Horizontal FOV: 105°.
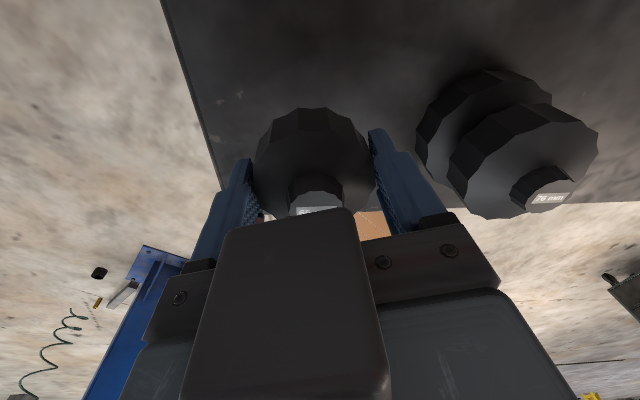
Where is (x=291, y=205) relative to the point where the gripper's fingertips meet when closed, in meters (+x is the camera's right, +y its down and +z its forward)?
(-0.009, 0.026, -0.036)

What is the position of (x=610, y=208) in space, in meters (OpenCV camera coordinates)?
(1.983, 0.058, 1.676)

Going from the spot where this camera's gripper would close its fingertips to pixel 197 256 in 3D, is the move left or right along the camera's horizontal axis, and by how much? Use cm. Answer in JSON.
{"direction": "left", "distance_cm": 4.4}

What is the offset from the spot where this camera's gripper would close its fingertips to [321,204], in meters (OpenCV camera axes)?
(0.005, 0.026, -0.035)

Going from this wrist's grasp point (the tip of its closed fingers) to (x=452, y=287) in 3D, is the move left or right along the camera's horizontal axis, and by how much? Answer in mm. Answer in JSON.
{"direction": "right", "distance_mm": 37}

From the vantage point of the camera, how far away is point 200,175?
4.218 feet

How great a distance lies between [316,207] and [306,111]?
54mm

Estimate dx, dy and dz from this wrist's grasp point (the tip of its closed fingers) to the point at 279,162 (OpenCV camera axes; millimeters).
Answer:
(-16, 5, -34)

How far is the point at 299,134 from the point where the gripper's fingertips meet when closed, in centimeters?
4.1

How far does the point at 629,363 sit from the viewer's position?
4.833 m

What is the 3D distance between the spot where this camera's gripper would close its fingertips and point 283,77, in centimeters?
7.7

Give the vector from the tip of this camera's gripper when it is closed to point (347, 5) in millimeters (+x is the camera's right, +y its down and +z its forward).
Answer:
(22, -102, 2)

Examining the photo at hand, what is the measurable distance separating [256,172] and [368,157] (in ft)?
0.194

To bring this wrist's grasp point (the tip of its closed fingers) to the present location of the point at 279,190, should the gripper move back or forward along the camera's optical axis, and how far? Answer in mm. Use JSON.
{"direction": "back", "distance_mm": 25}

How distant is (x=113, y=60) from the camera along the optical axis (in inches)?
36.30

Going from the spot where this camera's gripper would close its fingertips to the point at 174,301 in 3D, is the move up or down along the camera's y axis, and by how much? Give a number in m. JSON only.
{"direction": "down", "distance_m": 0.054}

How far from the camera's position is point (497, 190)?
0.537ft

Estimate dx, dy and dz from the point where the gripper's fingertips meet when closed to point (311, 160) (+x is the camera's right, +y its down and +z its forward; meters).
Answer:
(0.000, 0.004, -0.036)

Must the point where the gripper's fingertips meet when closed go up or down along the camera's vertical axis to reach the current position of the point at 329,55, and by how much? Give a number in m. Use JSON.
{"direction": "up", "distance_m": 0.080}

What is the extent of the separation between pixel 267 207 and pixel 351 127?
0.066 metres
